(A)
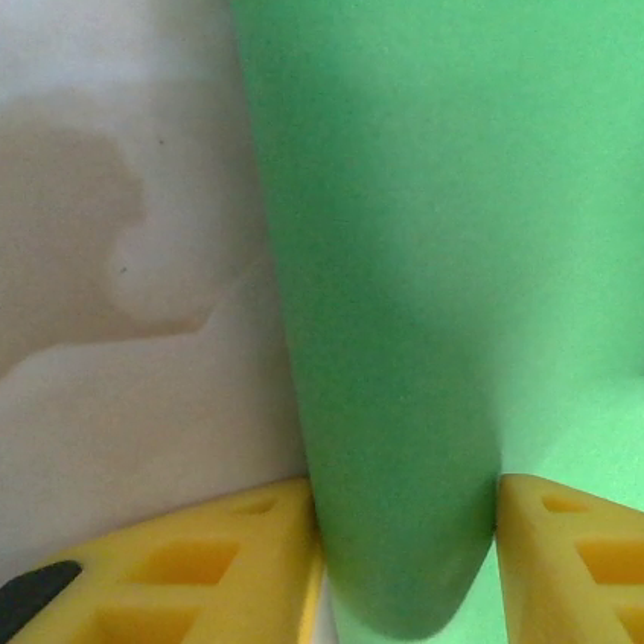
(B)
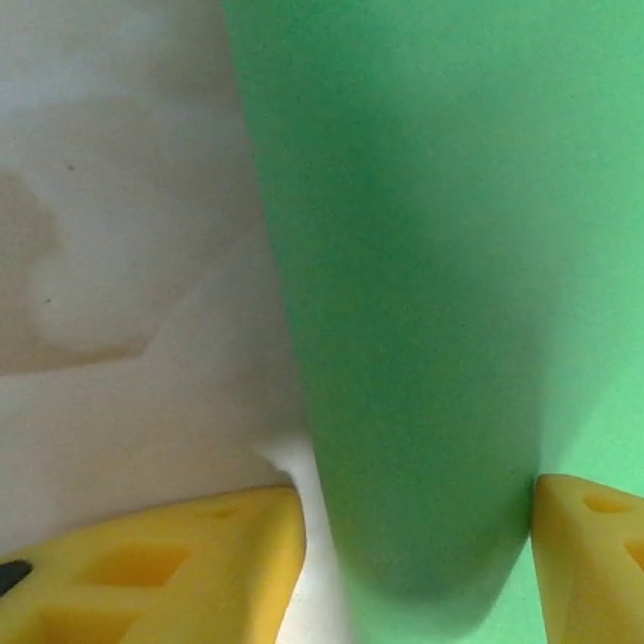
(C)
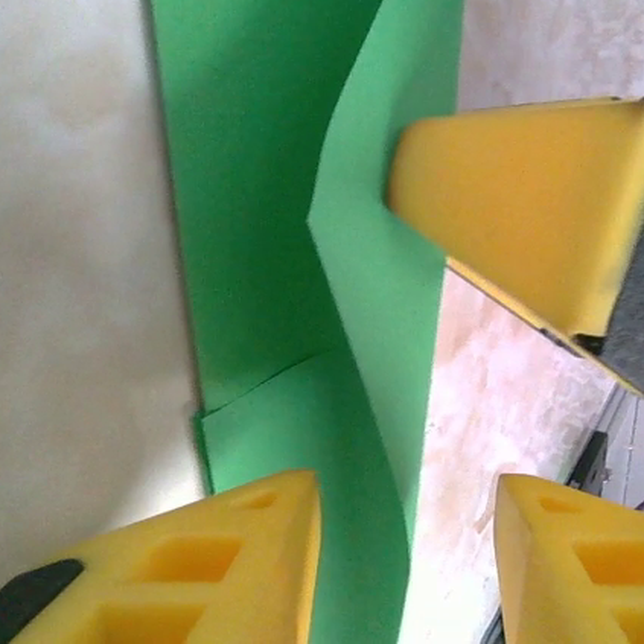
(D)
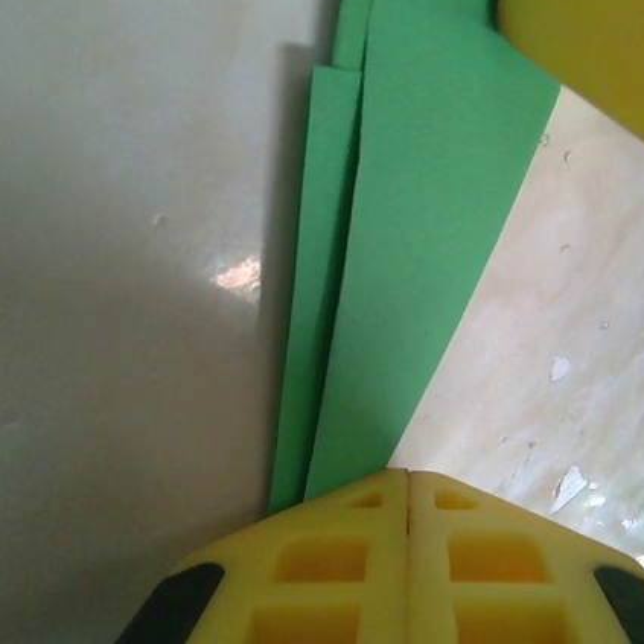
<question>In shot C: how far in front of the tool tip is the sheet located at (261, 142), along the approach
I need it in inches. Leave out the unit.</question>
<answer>1.4</answer>
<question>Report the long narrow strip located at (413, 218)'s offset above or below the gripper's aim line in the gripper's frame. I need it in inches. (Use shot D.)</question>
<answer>up: 1.8</answer>
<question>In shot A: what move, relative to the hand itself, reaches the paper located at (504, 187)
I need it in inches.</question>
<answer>right: 0.5, up: 2.0, forward: 0.1</answer>
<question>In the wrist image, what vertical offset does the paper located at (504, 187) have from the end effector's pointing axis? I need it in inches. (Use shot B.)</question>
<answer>up: 2.0</answer>
